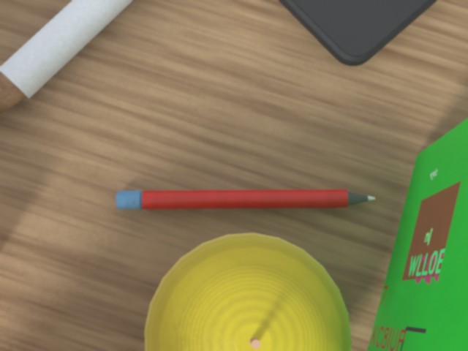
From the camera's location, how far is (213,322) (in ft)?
0.545

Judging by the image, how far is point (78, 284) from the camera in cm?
22.9

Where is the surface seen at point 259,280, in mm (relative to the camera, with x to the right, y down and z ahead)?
(8, 32, 171)

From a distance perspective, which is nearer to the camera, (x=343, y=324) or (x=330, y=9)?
(x=343, y=324)

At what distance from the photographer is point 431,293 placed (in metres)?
0.177

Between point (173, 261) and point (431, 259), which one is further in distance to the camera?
point (173, 261)

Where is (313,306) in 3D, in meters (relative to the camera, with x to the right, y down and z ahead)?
(0.024, 0.040, 0.172)

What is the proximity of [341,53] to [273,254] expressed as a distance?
0.109m

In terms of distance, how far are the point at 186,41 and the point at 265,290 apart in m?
0.131

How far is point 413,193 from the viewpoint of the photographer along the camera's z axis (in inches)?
9.11

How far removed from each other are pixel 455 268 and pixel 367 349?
7.5cm

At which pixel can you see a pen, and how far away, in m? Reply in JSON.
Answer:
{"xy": [238, 199], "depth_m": 0.231}

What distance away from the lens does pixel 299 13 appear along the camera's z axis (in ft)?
0.824

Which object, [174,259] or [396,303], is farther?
[174,259]

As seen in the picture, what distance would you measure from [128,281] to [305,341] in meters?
0.090

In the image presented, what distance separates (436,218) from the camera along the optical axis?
0.639 ft

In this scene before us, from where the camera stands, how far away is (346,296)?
23.1 centimetres

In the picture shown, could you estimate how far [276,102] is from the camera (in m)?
0.249
